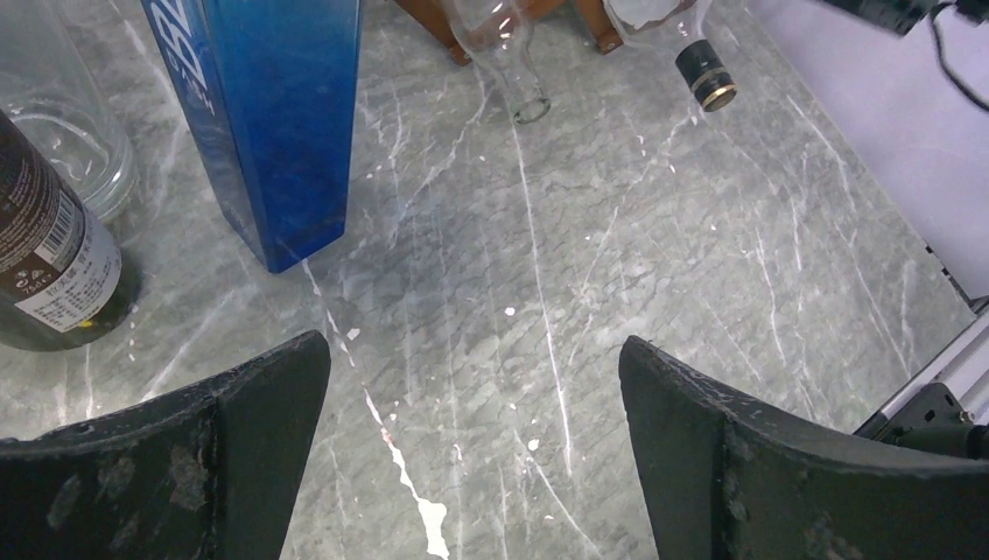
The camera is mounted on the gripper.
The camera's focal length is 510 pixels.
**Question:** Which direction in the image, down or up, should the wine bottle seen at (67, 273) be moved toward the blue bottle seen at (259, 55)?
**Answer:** up

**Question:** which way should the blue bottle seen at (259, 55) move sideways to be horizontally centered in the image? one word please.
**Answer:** right

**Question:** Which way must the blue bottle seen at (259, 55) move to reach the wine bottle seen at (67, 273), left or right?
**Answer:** left

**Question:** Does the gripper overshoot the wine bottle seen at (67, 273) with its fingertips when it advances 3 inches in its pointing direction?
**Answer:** yes

